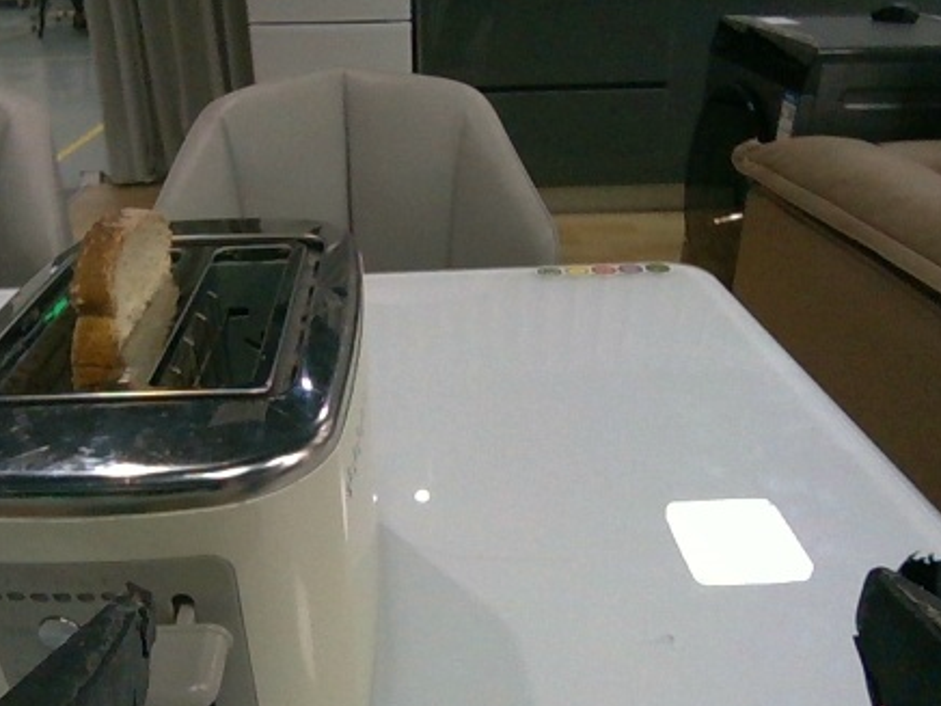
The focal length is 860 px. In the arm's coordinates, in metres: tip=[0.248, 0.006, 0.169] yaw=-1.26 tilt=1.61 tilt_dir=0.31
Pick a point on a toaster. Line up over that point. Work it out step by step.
Toaster: pixel (139, 527)
Where the gripper would land: below the image
Error right in the image ≈ -0.088 m
Error up in the image ≈ 0.128 m
Image right, in the arm's axes = (cos(yaw), sin(yaw)) = (cos(-1.26), sin(-1.26)) = (0.306, -0.952)
Image up, in the arm's axes = (-sin(yaw), cos(yaw)) = (0.952, 0.306)
Move = error right × image right + error up × image up = -0.088 × (0.306, -0.952) + 0.128 × (0.952, 0.306) = (0.095, 0.123) m
Goal = tip + move = (0.248, 0.006) + (0.095, 0.123) = (0.343, 0.129) m
Distance to move = √(0.095² + 0.123²) = 0.155 m
Lined up before moving (within 0.02 m)? 0.155 ≥ 0.02, so no
